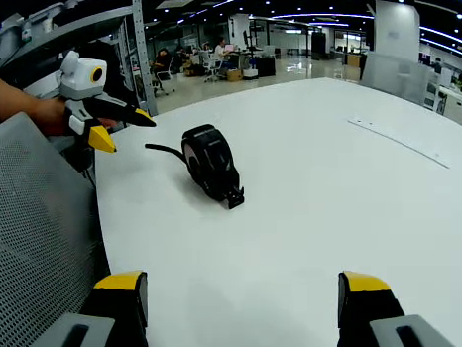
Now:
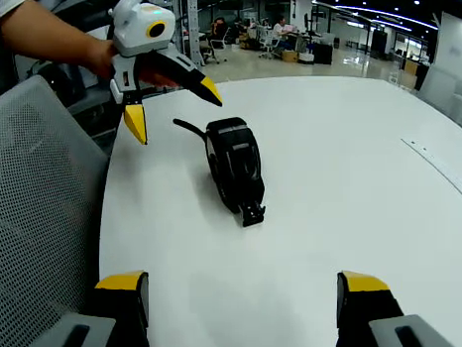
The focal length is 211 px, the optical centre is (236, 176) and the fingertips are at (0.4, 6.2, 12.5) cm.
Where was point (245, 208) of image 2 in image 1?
[228, 194]
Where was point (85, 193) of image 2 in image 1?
[80, 218]
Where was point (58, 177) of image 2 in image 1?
[53, 205]
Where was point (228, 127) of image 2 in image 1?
[201, 131]
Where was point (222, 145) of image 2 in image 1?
[199, 145]
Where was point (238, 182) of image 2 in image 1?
[217, 172]
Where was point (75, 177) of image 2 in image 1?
[69, 203]
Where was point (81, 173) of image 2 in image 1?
[73, 199]
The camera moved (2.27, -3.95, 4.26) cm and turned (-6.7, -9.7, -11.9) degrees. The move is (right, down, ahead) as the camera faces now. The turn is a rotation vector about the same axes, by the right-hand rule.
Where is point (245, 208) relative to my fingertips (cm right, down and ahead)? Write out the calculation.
In image 1: (228, 194)
Lens distortion: small
Without the rotation = (228, 194) rotated by (6.7, 9.7, 11.9) degrees = (263, 171)
Parallax in y = 171 - 208 = -37 px
Pixels from centre = 171 - 176 = -5 px
Depth = (focal length · move down - pixels from centre · move ahead) / parallax = (211 · (-3.95) - (-5) · 4.26) / (-37) = (-833.45 - (-21.3)) / (-37) = -812.15 / (-37) = 21.9 cm
Right of the camera = (x - centre x) · depth / focal length = (245 - 236) · 21.9 / 211 = 0.9 cm
Down from the camera = (y - centre y) · depth / focal length = (208 - 176) · 21.9 / 211 = 3.3 cm
Offset = (right, down, depth) - fingertips = (0.9, 3.3, 21.9) - (0.4, 6.2, 12.5) = (0.5, -2.9, 9.4) cm
Between the fingers? no
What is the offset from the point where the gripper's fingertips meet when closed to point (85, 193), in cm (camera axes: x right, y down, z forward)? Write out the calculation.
In image 1: (80, 218)
Lens distortion: too large to triangulate
Depth by eye ≈ 24.3 cm
Right of the camera ≈ -21.4 cm
Down from the camera ≈ 2.5 cm
Offset = (right, down, depth) - fingertips = (-21.4, 2.5, 24.3) - (0.4, 6.2, 12.5) = (-21.8, -3.7, 11.8) cm
Between the fingers? no
